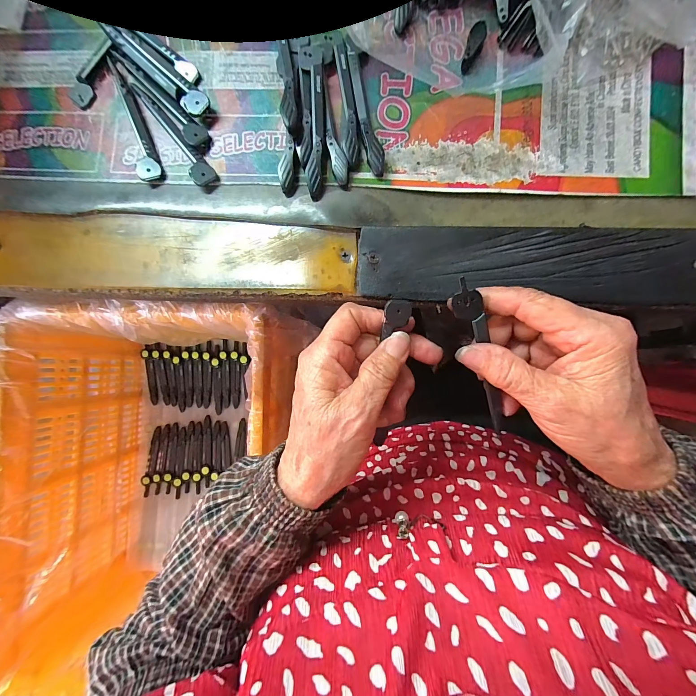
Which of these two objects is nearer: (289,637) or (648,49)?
(289,637)

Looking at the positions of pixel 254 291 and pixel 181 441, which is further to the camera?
pixel 181 441

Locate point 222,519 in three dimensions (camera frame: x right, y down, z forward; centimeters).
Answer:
(-7.6, 10.3, 18.3)

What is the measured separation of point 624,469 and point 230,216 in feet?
0.931

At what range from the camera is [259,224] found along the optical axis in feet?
0.724

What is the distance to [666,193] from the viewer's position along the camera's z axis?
0.672 feet

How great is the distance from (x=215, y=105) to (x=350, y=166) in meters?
0.119

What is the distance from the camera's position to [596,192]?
20.9 cm

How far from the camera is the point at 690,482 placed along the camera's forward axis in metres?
0.158

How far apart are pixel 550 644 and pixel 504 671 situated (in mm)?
24

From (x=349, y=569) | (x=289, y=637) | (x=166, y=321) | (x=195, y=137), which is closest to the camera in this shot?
(x=289, y=637)

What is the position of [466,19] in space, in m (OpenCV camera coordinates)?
(0.087, -0.240, 0.223)

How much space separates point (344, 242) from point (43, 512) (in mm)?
577

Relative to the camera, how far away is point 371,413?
168mm

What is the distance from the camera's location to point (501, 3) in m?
0.210

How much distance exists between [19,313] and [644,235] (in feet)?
2.106

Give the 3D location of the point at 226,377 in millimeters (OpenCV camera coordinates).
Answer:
(-236, 58, 591)

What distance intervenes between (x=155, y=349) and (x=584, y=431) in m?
0.663

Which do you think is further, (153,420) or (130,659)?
(153,420)

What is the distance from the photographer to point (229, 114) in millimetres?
232

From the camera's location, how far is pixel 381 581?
0.591ft

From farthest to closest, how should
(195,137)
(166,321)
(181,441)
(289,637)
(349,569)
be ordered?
(181,441) → (166,321) → (195,137) → (349,569) → (289,637)

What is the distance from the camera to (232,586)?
0.192m
